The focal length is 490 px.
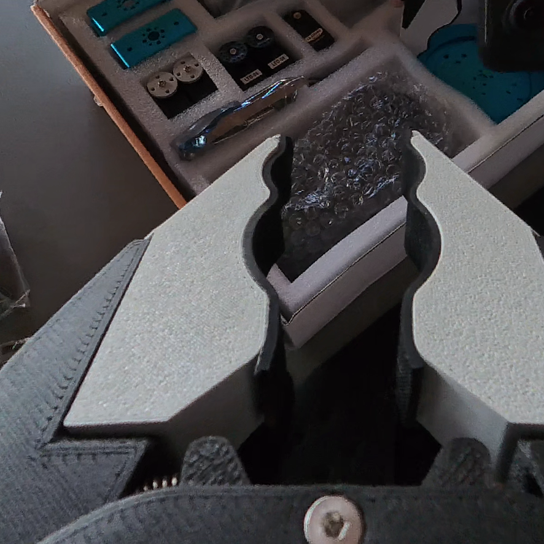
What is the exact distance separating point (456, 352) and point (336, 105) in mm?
271

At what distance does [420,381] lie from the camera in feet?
0.238

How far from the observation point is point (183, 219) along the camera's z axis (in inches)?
4.06

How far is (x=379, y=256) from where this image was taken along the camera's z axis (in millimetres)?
299

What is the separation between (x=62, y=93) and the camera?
41.8 centimetres

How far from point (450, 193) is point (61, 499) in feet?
0.267

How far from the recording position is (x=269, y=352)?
77 mm

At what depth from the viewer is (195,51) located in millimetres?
333

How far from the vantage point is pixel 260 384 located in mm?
77

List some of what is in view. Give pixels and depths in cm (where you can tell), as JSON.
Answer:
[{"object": "dark table", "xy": [2, 79], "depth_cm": 42.9}, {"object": "open cardboard box", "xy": [107, 98]}, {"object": "bubble-wrap packet", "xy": [360, 143], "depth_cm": 30.3}]

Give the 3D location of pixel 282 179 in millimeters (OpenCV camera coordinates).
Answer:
(4, -25, 126)

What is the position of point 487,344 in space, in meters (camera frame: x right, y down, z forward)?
(0.033, 0.010, 0.072)

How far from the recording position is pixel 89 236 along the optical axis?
0.380 metres
